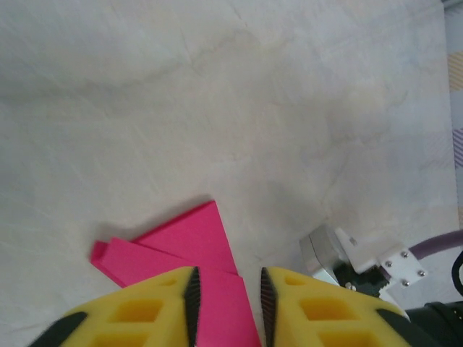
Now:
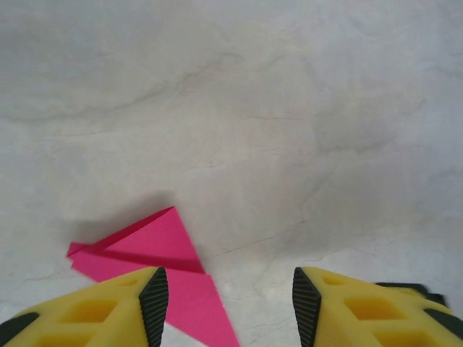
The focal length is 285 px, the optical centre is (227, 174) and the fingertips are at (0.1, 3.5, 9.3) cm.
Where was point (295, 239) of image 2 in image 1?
[321, 237]
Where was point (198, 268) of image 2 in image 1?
[232, 268]
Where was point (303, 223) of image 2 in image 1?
[327, 220]
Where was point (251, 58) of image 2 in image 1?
[263, 39]
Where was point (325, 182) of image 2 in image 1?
[340, 174]
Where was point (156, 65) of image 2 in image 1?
[169, 37]
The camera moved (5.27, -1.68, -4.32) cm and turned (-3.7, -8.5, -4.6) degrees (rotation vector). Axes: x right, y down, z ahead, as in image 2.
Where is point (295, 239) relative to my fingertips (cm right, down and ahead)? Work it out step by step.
In image 1: (321, 237)
Lens distortion: small
Corrected for the turn = (321, 237) rotated by (3.7, 8.5, 4.6) degrees = (364, 231)
Parallax in x = 364 - 295 = 69 px
Pixels from centre = 364 - 227 = 137 px
Depth = (focal length * move right - pixels from centre * move ahead) / parallax = (285 * 5.27 - 137 * (-4.32)) / 69 = (1501.95 - (-591.84)) / 69 = 2093.79 / 69 = 30.3 cm
Right of the camera = (x - centre x) * depth / focal length = (295 - 227) * 30.3 / 285 = 7.2 cm
Down from the camera = (y - centre y) * depth / focal length = (239 - 174) * 30.3 / 285 = 6.9 cm
From the fingertips = (right, down, depth) - fingertips = (7.2, 6.9, 30.3) - (0.1, 3.5, 9.3) = (7.1, 3.4, 21.0) cm
Between the fingers? no
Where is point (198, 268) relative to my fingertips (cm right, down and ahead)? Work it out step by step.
In image 1: (232, 268)
Lens distortion: small
Corrected for the turn = (232, 268) rotated by (3.7, 8.5, 4.6) degrees = (267, 251)
Parallax in x = 267 - 198 = 69 px
Pixels from centre = 267 - 227 = 40 px
Depth = (focal length * move right - pixels from centre * move ahead) / parallax = (285 * 5.27 - 40 * (-4.32)) / 69 = (1501.95 - (-172.8)) / 69 = 1674.75 / 69 = 24.3 cm
Right of the camera = (x - centre x) * depth / focal length = (198 - 227) * 24.3 / 285 = -2.5 cm
Down from the camera = (y - centre y) * depth / focal length = (268 - 174) * 24.3 / 285 = 8.0 cm
From the fingertips = (right, down, depth) - fingertips = (-2.5, 8.0, 24.3) - (0.1, 3.5, 9.3) = (-2.6, 4.5, 15.0) cm
Between the fingers? no
